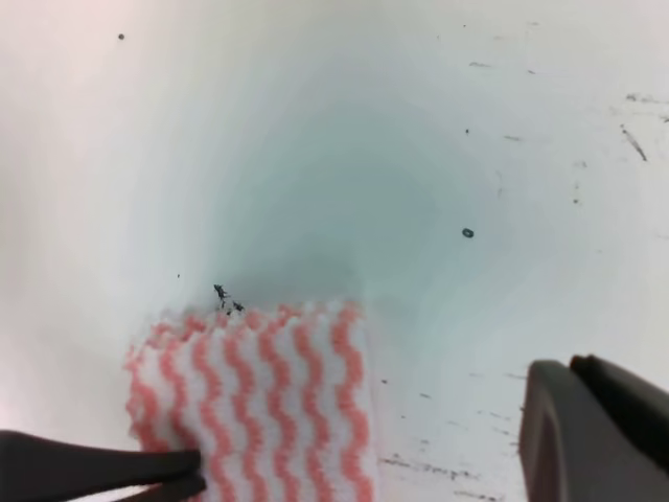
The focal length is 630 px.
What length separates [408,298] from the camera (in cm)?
23.3

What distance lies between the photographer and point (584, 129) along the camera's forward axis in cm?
21.6

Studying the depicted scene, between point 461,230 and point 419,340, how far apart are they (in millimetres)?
42

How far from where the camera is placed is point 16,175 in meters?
0.279

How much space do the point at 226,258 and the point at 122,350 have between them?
6.0 cm

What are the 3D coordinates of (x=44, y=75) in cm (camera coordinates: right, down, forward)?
(-11.9, -8.3, 27.4)

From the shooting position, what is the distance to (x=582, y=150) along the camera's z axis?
8.53 inches

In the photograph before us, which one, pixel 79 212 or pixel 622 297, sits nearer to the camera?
pixel 622 297

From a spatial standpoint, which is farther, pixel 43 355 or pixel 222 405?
pixel 43 355

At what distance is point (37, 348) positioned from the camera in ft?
0.906

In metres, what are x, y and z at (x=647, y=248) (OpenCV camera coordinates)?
(0.107, -0.007, 0.211)

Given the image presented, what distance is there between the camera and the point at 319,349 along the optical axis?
0.216m

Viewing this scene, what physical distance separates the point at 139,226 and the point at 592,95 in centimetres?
17.7

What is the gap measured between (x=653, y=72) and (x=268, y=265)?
14.9 centimetres

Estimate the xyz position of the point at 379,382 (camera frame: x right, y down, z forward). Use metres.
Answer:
(0.021, 0.042, 0.235)

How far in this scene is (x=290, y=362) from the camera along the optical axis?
8.47 inches

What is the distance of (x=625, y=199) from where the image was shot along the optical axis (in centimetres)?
21.3

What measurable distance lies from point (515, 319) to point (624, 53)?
95 mm

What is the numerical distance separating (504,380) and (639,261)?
0.193 feet

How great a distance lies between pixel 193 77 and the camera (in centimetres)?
25.6
